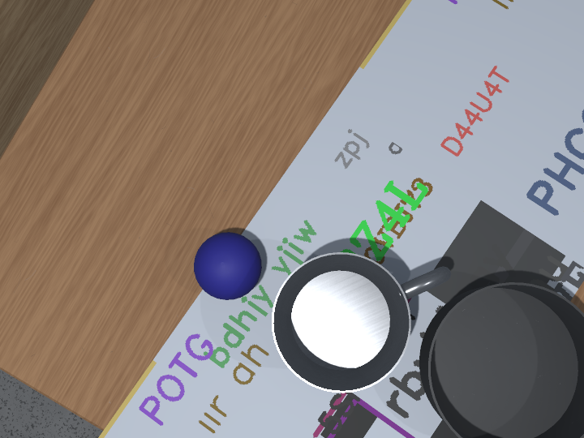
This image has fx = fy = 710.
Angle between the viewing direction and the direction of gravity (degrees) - 8°
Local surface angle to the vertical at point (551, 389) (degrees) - 90°
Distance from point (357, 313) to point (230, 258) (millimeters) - 100 mm
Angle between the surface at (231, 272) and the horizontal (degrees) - 21°
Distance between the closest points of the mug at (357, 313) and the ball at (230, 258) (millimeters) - 25 mm
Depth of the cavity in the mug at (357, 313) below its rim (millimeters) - 67 mm
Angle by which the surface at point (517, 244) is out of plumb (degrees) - 90°
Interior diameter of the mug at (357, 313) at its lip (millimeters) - 83 mm
